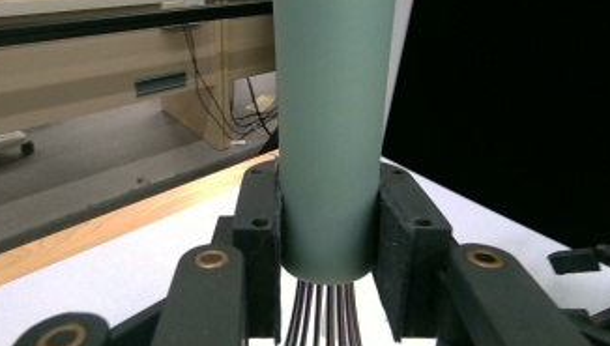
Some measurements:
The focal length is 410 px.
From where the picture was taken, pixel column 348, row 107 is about 0.080 metres away.
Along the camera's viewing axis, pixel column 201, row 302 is 0.060 metres out.
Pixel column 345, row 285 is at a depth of 0.096 metres.
